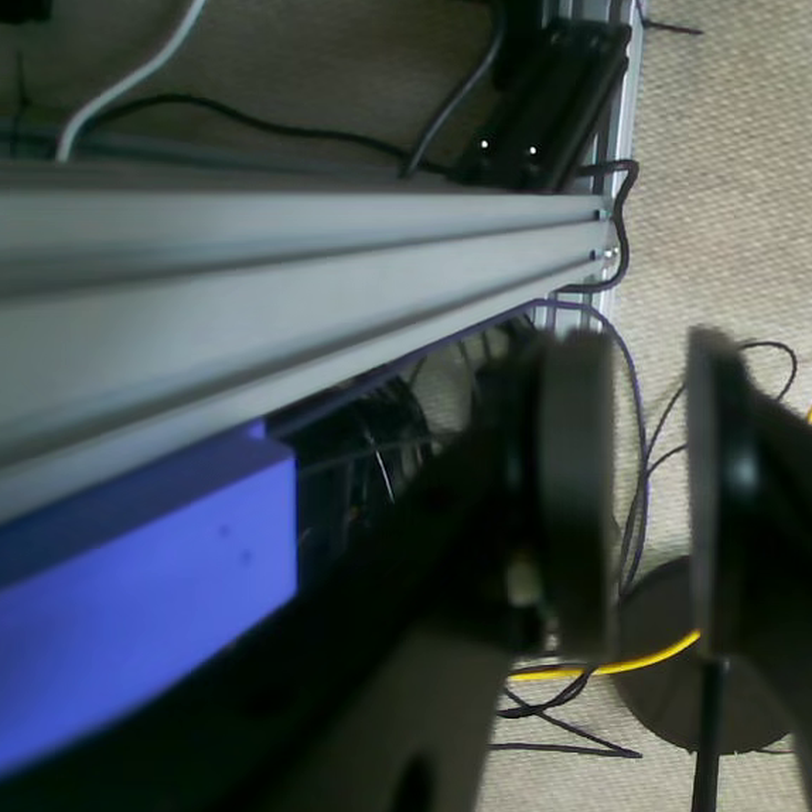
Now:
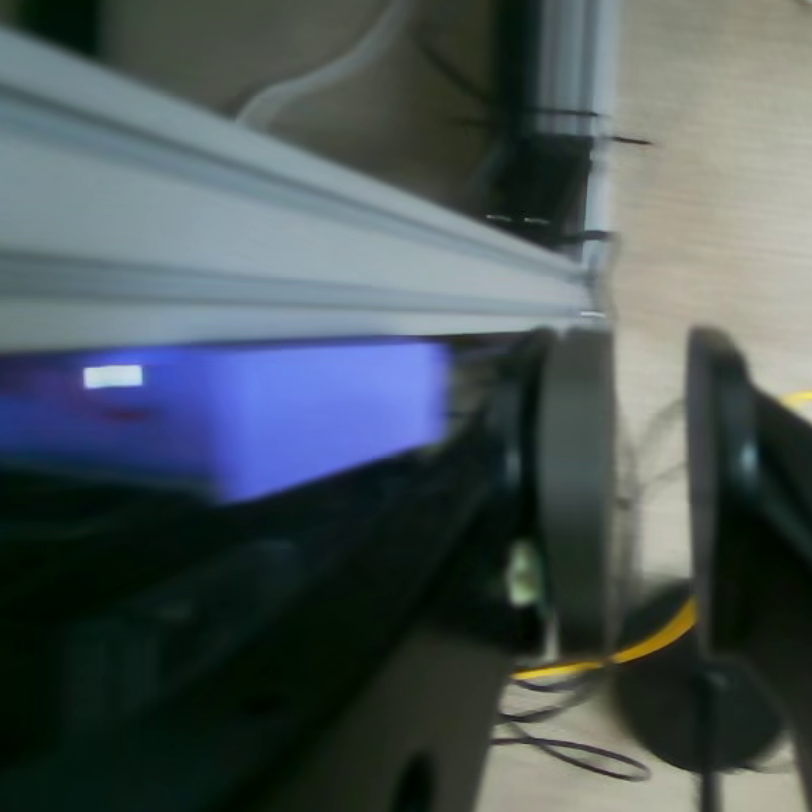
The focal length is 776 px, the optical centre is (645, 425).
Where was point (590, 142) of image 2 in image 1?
[626, 32]
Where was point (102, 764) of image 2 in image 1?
on the gripper
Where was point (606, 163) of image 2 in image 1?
[640, 58]
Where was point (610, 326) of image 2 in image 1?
[636, 260]
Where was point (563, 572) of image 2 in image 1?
on the gripper
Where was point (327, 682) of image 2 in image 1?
on the gripper
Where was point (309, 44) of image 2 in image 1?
out of view
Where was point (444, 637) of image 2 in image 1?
on the gripper
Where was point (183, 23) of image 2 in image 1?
out of view
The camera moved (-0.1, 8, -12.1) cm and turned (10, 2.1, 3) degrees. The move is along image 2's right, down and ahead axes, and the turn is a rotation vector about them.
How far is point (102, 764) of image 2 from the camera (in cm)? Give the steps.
In image 1: it moves with the camera, so can't triangulate
Depth ≈ 5.2 cm
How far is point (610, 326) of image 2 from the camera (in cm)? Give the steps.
In image 1: (636, 260)
Lens distortion: small
Corrected for the turn = (636, 260) rotated by (-10, -2.1, -3) degrees = (603, 399)
Shift in y = 399 - 326 = 73 px
Pixels from centre = 399 - 425 = -26 px
Depth = (focal length · move down - pixels from centre · move ahead) / shift = (776 · 8 - (-26) · (-12.1)) / 73 = (6208 - 314.6) / 73 = 5893.4 / 73 = 80.7 cm
